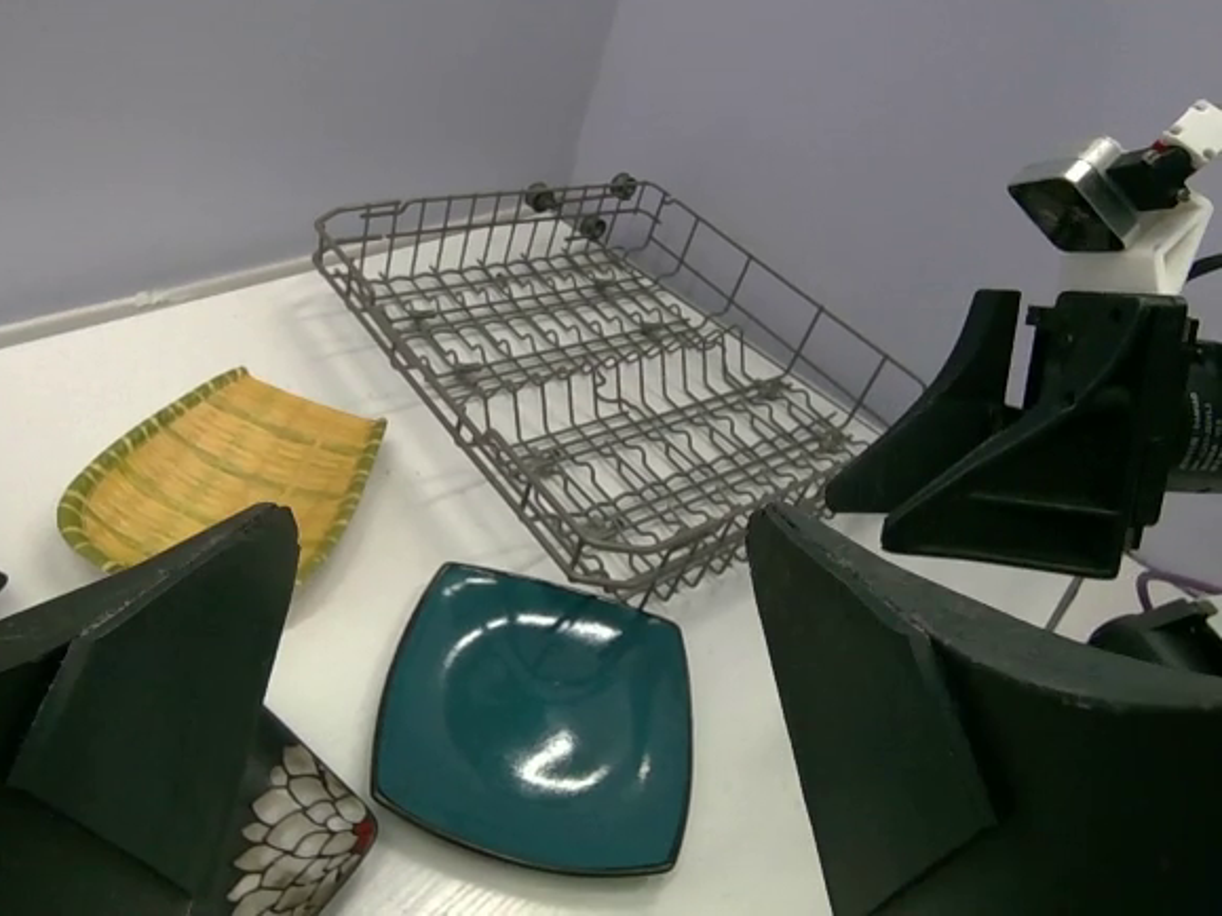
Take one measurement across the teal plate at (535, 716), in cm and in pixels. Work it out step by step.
True size ≈ 18.4 cm
Edges: (385, 686), (690, 762)
Size in the image = √((690 − 385)² + (762 − 686)²) = 314 px
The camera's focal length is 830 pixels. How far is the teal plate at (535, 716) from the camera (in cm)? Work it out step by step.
Distance from the camera = focal length × true size / size in the image = 830 × 18.4 / 314 = 48.6 cm
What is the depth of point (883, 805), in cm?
9.0
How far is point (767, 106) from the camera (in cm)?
86.9
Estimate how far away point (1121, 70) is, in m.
0.65
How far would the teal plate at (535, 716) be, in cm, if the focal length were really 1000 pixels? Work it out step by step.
Distance from the camera = focal length × true size / size in the image = 1000 × 18.4 / 314 = 58.6 cm
